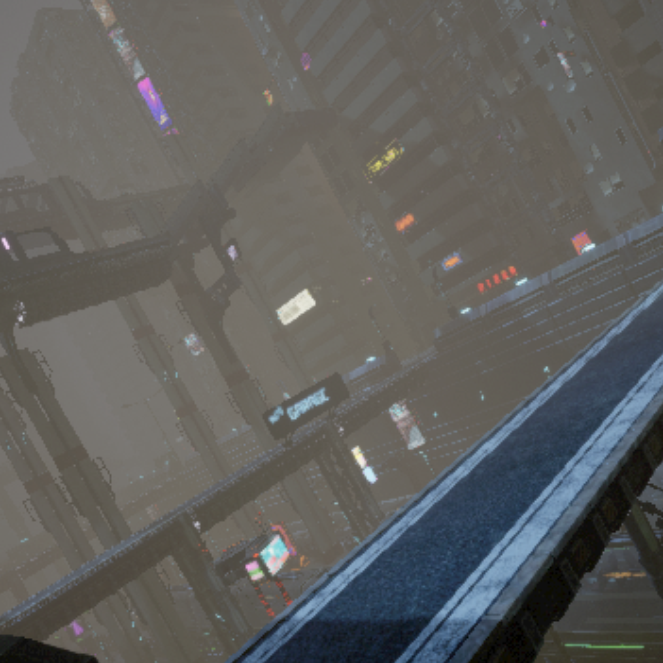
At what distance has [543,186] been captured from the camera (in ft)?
187

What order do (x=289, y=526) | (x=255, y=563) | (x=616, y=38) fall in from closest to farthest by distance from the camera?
(x=255, y=563) < (x=616, y=38) < (x=289, y=526)

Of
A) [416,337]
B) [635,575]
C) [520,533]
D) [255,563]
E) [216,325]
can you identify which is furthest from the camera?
[416,337]

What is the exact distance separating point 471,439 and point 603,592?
32.0 metres

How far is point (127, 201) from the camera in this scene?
224ft

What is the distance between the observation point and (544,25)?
5154 cm

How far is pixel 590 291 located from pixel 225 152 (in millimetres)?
55352

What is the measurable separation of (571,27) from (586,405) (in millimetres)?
47094

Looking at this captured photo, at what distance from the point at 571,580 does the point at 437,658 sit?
3544mm

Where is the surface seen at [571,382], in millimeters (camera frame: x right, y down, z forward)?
(6389, 1400, 15870)

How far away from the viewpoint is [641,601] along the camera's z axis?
22.6 metres

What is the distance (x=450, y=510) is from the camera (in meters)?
10.9

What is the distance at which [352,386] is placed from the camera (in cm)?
6226

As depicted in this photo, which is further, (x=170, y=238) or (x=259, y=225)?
(x=259, y=225)

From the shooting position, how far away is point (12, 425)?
51558 mm

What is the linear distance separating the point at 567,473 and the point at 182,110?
79741 mm

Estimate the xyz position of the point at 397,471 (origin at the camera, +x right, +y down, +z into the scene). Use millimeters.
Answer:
(6848, 14571, 61070)

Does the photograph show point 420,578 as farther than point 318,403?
No

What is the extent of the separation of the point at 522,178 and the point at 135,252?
35591mm

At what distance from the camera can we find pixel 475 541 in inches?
351

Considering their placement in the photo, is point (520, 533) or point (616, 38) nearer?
point (520, 533)

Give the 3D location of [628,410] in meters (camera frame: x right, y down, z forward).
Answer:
(5.61, 1.53, 11.19)

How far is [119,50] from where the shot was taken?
84.3 m
